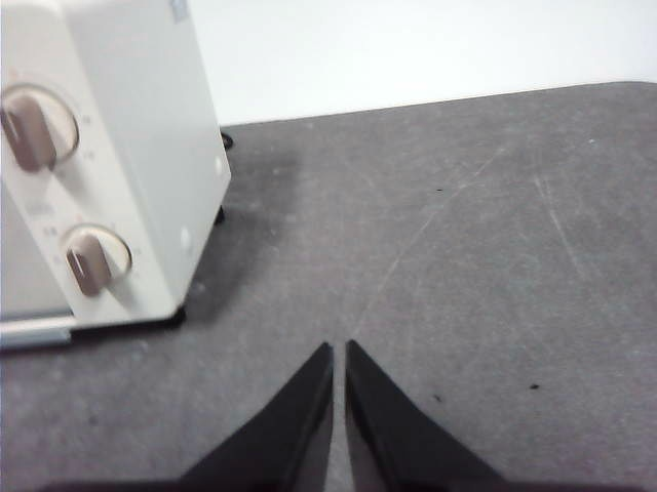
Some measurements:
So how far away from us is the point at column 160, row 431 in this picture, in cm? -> 25 centimetres
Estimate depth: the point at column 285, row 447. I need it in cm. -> 7 centimetres
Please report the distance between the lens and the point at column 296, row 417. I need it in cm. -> 8 centimetres
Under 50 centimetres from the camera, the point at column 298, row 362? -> Yes
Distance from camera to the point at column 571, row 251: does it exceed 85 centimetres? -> No
